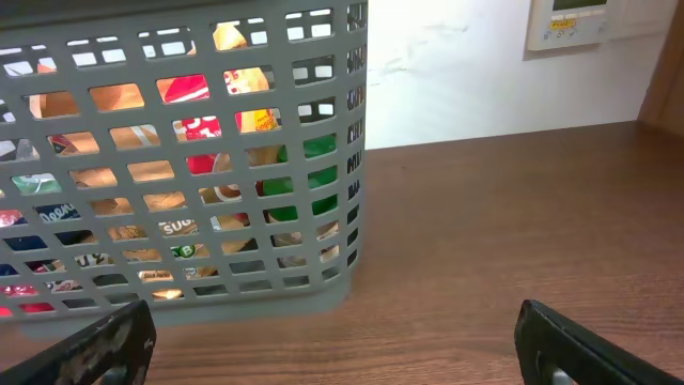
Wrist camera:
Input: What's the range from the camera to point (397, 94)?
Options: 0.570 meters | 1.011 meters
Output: 0.570 meters
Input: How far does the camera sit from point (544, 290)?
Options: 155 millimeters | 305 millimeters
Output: 305 millimeters
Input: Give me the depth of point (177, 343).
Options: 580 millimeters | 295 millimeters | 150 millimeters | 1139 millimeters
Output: 295 millimeters
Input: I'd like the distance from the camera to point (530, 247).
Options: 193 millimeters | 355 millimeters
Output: 355 millimeters
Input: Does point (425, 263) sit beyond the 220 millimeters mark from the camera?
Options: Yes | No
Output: Yes
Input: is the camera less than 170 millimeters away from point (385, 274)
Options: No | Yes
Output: No
